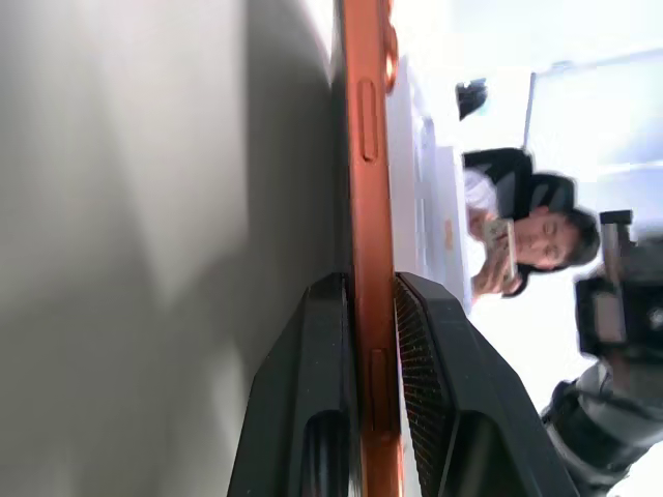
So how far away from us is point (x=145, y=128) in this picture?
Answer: 3 in
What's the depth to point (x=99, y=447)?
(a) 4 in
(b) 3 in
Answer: (b) 3 in
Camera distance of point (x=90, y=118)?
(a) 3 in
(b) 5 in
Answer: (a) 3 in
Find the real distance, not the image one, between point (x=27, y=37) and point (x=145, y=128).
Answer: 1 in
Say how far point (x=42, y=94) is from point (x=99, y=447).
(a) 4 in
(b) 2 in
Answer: (b) 2 in
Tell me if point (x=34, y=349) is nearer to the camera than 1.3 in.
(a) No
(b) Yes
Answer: (a) No
